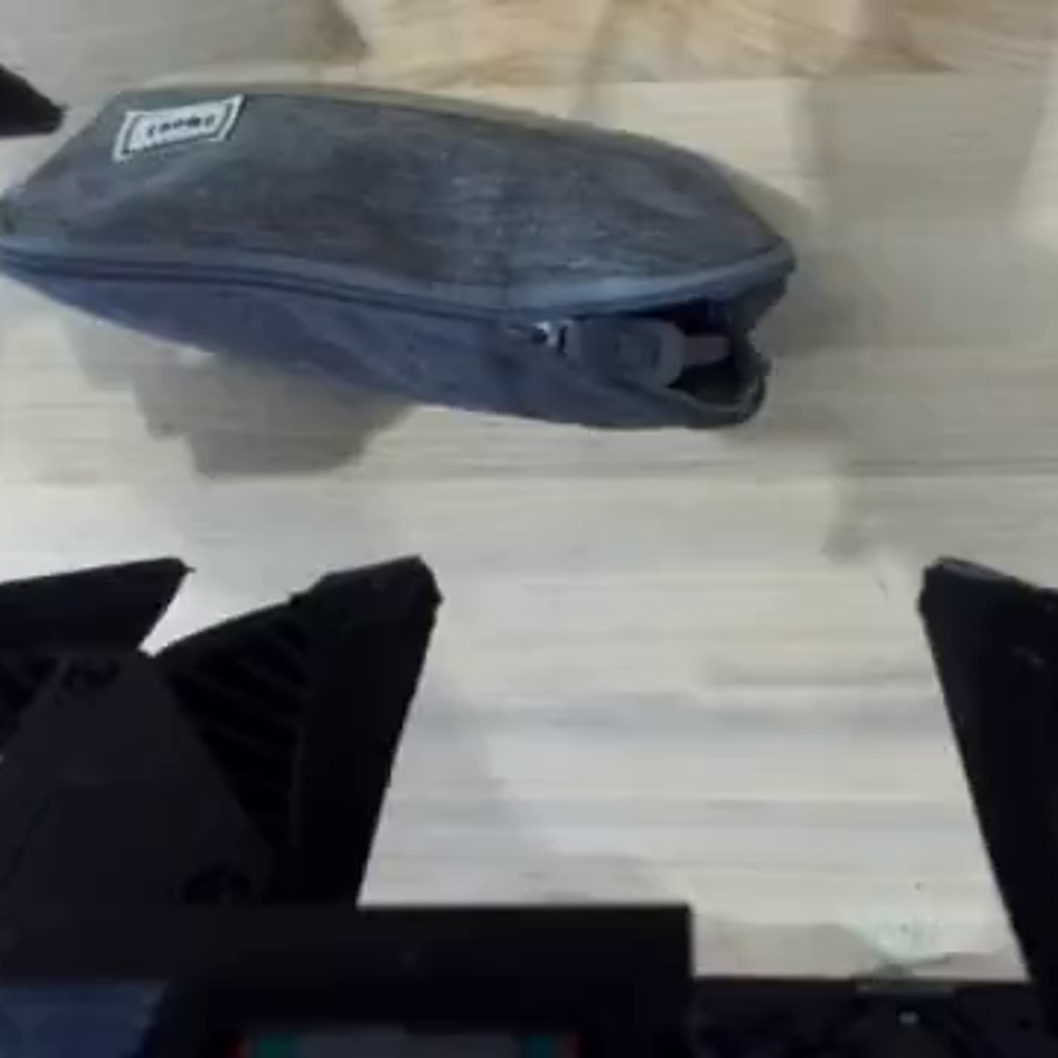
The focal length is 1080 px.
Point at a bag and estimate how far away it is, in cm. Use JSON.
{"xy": [506, 263], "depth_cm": 29.4}
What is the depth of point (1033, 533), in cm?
39.6
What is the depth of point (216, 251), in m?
0.290
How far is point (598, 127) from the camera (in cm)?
35.2
